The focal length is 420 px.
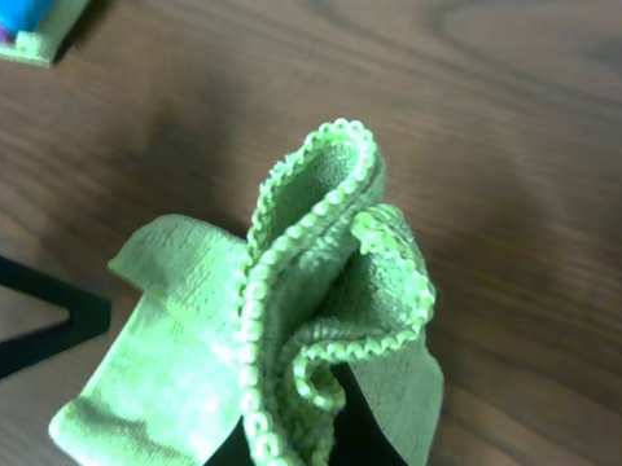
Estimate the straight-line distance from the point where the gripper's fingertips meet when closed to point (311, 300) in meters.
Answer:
0.019

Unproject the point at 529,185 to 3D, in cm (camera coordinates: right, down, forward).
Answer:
(11.6, -2.5, 22.4)

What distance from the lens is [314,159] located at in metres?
0.097

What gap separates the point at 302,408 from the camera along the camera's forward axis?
0.067 metres

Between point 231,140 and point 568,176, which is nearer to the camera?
point 568,176

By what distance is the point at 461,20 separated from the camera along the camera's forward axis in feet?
0.887

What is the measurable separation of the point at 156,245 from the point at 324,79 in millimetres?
146

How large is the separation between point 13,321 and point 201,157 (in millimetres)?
142

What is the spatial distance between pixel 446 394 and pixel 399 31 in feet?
0.723

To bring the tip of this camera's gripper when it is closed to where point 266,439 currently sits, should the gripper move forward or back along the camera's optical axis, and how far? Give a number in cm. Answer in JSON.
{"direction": "back", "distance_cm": 3.8}

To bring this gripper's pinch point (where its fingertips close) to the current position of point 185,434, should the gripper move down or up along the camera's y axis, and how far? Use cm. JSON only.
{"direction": "down", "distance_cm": 5.5}

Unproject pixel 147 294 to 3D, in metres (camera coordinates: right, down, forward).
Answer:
(-0.083, 0.031, 0.210)

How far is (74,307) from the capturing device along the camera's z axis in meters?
0.166

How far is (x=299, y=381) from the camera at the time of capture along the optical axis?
75 millimetres

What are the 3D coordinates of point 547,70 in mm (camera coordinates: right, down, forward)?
(140, -96, 248)

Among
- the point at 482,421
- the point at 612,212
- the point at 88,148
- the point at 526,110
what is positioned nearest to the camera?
the point at 482,421

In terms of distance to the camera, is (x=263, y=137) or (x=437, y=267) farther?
(x=263, y=137)

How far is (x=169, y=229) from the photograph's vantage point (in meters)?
0.214

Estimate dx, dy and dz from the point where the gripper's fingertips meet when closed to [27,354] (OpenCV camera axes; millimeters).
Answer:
(-104, 11, 59)

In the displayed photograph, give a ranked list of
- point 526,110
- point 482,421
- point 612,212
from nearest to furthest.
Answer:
point 482,421 < point 612,212 < point 526,110

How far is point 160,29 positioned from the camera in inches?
11.88

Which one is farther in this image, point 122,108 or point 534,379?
point 122,108

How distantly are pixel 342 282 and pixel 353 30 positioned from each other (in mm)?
233

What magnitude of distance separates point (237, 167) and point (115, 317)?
10.8 cm

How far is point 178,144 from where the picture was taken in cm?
26.2

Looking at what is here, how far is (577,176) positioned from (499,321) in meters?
0.091

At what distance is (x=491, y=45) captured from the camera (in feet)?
0.853
